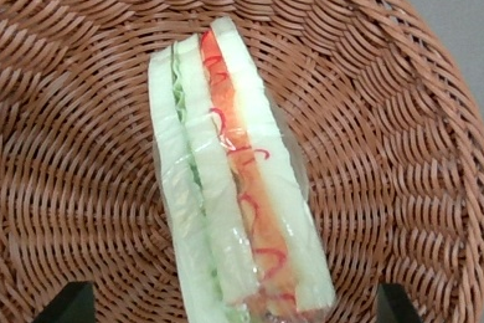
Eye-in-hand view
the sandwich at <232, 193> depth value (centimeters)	17
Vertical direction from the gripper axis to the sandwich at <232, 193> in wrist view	up
